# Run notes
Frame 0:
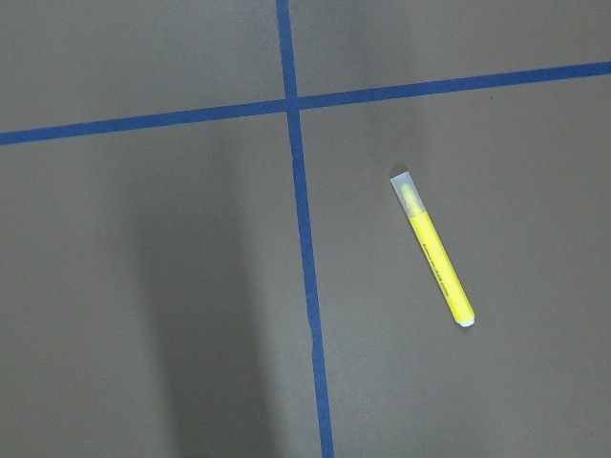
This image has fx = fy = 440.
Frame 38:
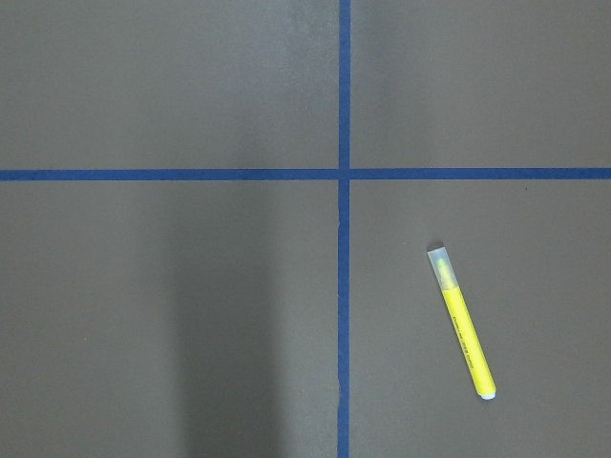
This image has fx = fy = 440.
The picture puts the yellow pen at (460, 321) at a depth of 0.376m.
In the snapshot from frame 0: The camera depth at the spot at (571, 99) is 0.351m.
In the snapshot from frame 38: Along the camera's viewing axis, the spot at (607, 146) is 0.386m out.
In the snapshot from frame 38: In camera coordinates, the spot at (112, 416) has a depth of 0.396m.
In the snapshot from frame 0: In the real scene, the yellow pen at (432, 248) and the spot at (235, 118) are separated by 0.191m, point to point.
